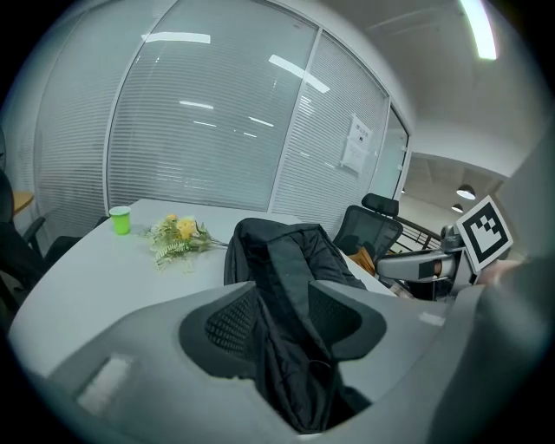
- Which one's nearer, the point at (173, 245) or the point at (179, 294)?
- The point at (179, 294)
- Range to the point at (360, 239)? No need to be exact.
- Approximately 998 mm
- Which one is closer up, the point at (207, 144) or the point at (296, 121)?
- The point at (207, 144)
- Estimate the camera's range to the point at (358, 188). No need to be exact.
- Approximately 1199 mm
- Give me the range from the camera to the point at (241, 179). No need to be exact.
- Approximately 752 mm
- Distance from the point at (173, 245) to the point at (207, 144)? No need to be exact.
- Approximately 597 mm
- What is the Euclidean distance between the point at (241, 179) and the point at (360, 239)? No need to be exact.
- Approximately 1032 mm
